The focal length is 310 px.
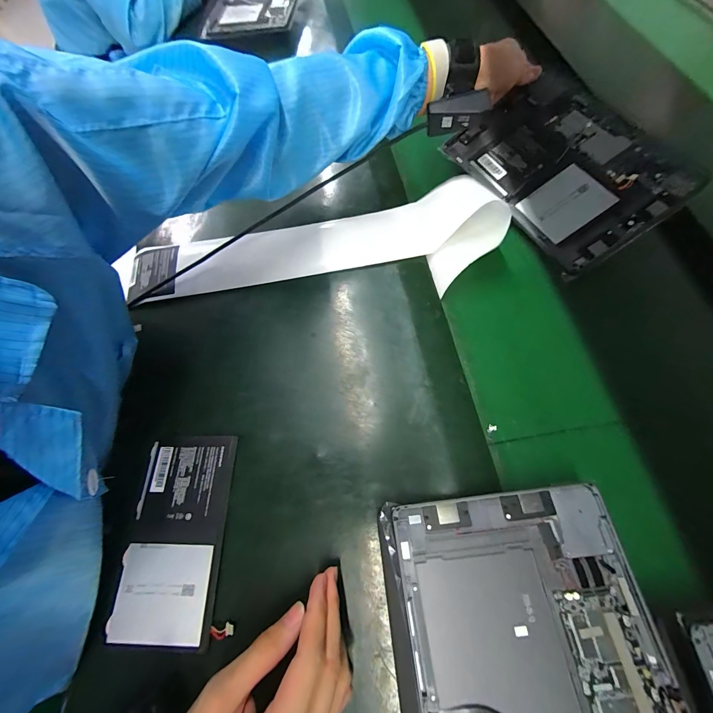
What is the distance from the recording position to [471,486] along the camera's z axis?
279 millimetres

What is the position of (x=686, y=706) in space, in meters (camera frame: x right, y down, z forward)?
(0.207, 0.220, 0.195)

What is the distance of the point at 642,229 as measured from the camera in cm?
34.6

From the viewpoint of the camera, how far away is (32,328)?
0.608ft

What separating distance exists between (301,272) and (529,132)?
0.35m

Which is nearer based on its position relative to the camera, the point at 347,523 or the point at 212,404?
the point at 347,523

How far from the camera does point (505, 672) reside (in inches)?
8.41

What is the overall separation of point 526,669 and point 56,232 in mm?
424

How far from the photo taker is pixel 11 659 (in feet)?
0.65

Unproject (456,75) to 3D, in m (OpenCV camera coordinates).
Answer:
(0.113, -0.316, 0.349)

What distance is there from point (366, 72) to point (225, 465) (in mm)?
426

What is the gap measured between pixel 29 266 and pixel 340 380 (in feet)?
0.82

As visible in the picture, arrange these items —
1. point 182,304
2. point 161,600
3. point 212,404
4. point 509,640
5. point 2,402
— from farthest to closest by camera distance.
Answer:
point 182,304
point 212,404
point 161,600
point 509,640
point 2,402

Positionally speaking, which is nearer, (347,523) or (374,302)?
(347,523)

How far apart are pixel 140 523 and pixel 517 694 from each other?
1.099ft

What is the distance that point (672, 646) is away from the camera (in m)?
0.21

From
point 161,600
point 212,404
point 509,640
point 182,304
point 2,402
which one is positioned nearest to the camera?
point 2,402

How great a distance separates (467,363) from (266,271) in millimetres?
265

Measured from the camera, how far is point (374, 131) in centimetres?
34.7

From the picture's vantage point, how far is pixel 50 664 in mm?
226

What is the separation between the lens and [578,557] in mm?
234

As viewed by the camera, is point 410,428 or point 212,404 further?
point 212,404

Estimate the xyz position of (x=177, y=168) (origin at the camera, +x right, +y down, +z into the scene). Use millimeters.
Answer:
(-144, -151, 251)
